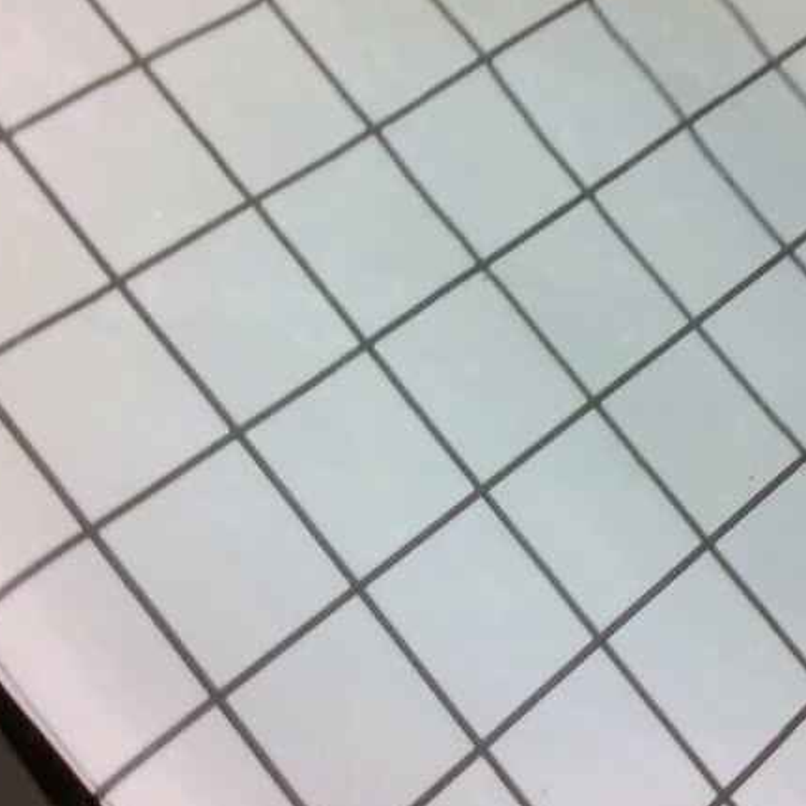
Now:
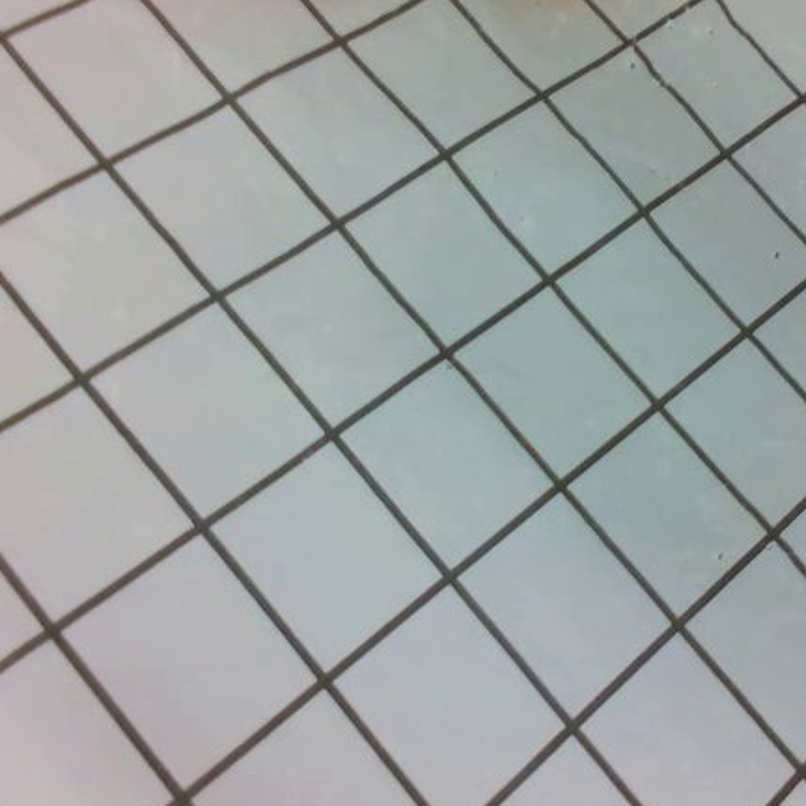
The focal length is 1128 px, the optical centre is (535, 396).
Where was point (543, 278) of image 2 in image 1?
[582, 191]
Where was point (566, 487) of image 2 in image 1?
[599, 404]
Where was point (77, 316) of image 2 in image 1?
[112, 218]
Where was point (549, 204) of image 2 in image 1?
[590, 113]
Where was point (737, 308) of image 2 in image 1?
[779, 226]
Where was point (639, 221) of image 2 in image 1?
[681, 132]
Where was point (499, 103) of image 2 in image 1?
[541, 5]
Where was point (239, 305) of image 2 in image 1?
[275, 210]
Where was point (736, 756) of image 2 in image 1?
[761, 672]
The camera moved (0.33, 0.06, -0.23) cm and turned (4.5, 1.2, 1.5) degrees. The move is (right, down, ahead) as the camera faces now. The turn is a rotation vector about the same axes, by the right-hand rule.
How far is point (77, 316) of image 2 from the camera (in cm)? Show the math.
In image 1: (112, 218)
Lens distortion: small
Corrected for the turn = (112, 218) rotated by (-4.5, -1.2, -1.5) degrees = (85, 318)
Disparity in x = 85 − 77 = 8 px, too small to triangulate
Depth by eye ≈ 28.9 cm
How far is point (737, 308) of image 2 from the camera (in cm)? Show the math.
In image 1: (779, 226)
Lens distortion: small
Corrected for the turn = (779, 226) rotated by (-4.5, -1.2, -1.5) degrees = (749, 310)
Disparity in x = 749 − 737 = 12 px
Pixels from centre = 749 − 535 = 214 px
Depth = (focal length × move right − pixels from centre × move ahead) ÷ disparity = (1128 × 0.33 − 214 × (-0.23)) ÷ 12 = (372.24 − (-49.22)) ÷ 12 = 421.46 ÷ 12 = 35.1 cm
